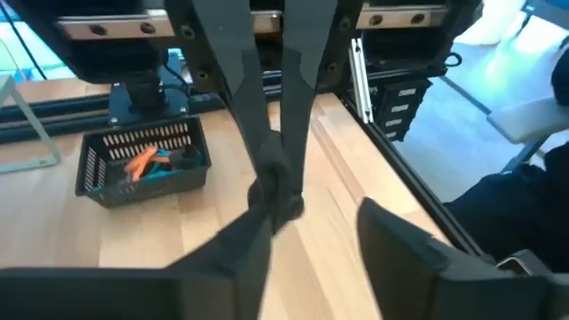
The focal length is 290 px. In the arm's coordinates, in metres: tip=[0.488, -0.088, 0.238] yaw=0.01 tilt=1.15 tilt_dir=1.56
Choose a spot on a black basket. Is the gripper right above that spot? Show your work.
Black basket: pixel (111, 146)
Where the gripper would land: below the picture
Offset right in the picture ≈ -0.256 m
Offset up in the picture ≈ 0.247 m
Picture right, in the arm's axes = (cos(yaw), sin(yaw)) = (cos(0.01), sin(0.01)) = (1.000, 0.010)
Picture up, in the arm's axes = (-sin(yaw), cos(yaw)) = (-0.010, 1.000)
Move = offset right * picture right + offset up * picture up = -0.256 * (1.000, 0.010) + 0.247 * (-0.010, 1.000) = (-0.258, 0.244) m
New position = tip + move = (0.488, -0.088) + (-0.258, 0.244) = (0.230, 0.156) m
Distance to move = sqrt((-0.258)^2 + 0.244^2) = 0.355 m
Lined up (within 0.02 m)? 0.355 >= 0.02, so no
